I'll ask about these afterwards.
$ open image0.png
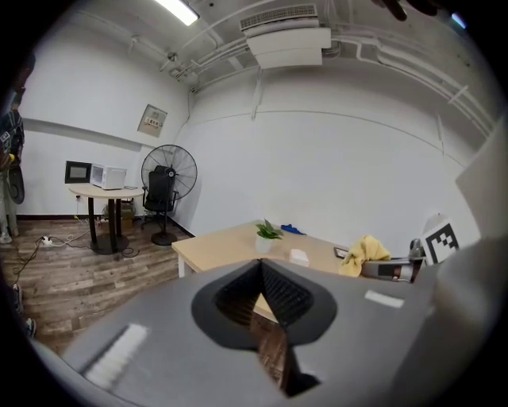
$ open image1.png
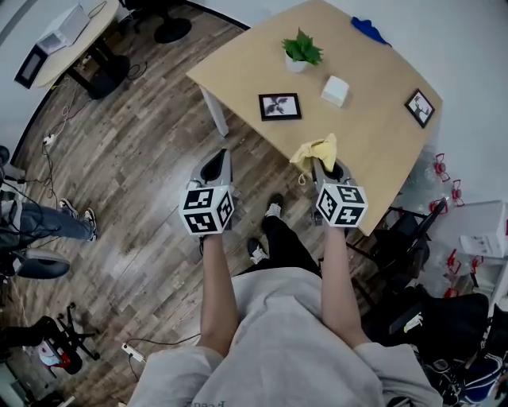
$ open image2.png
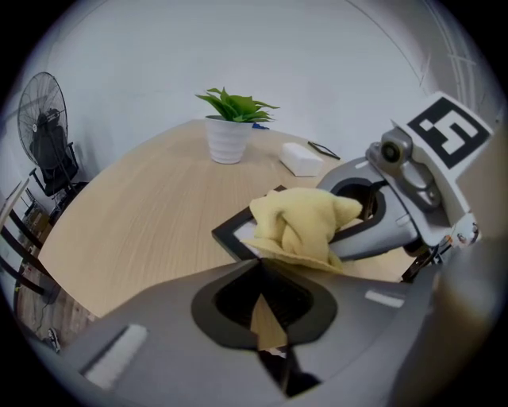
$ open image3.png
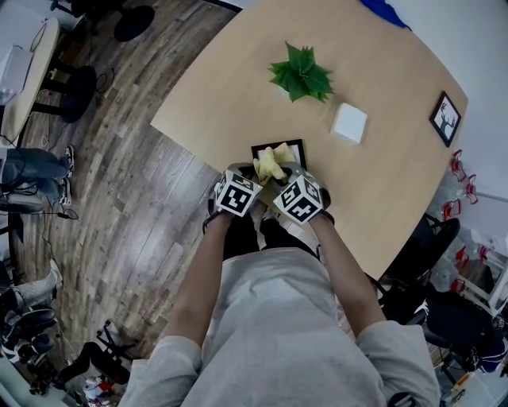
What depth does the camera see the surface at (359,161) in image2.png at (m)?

0.10 metres.

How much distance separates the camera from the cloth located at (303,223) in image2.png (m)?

0.06 metres.

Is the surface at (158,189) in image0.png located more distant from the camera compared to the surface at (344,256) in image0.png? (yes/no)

Yes.

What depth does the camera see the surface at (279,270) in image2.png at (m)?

0.08 metres.

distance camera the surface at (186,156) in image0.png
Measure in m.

1.59 metres.

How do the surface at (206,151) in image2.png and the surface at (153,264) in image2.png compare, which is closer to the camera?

The surface at (153,264) in image2.png.

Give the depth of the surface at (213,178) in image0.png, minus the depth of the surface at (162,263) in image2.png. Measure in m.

1.66 metres.

